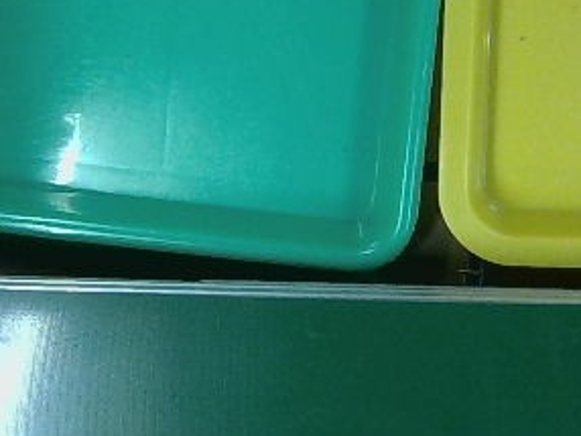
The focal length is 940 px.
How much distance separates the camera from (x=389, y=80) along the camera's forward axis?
1.482 feet

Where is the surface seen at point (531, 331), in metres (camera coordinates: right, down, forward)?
(0.104, 0.049, 0.403)

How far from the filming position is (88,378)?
425mm

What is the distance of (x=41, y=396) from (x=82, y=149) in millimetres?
122

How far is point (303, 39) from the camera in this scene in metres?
0.458

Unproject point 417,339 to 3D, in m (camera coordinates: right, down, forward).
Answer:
(0.055, 0.053, 0.408)

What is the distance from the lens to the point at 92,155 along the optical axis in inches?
18.74

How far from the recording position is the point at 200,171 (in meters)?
0.473

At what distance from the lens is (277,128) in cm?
46.6

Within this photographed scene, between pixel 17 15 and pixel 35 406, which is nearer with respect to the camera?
pixel 35 406

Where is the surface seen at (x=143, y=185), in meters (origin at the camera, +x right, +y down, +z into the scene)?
(-0.073, -0.016, 0.476)

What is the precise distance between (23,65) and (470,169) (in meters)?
0.223

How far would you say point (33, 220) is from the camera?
18.27 inches

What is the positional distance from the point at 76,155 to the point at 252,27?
0.356 feet

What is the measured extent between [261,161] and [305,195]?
0.028 meters

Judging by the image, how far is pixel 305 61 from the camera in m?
0.459

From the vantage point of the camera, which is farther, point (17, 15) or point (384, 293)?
point (17, 15)

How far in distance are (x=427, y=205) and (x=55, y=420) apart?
0.654 ft

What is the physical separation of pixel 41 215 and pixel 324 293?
0.148 metres

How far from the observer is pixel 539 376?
40.6cm
